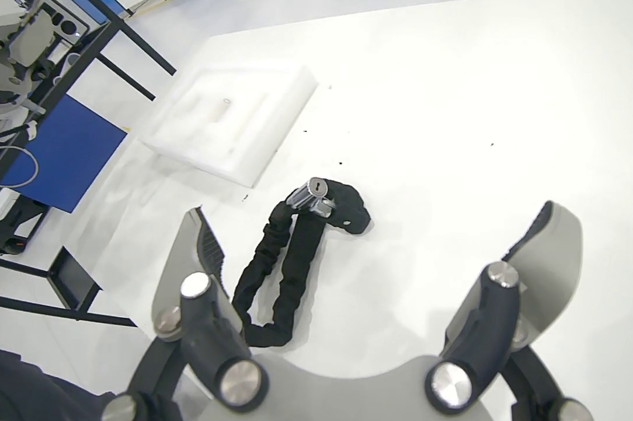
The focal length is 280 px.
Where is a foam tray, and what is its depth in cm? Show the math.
Position in the image: (239, 119)
Opposite edges: (193, 166), (259, 61)
Apparent size = √((259 − 193)² + (166 − 61)²) = 124 px
Physical size ≈ 20.2 cm
Distance = focal length × physical size ÷ apparent size = 280 × 20.2 ÷ 124 = 45.6 cm
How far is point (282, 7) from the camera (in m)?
2.220
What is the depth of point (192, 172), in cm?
46.9
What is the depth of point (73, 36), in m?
0.350
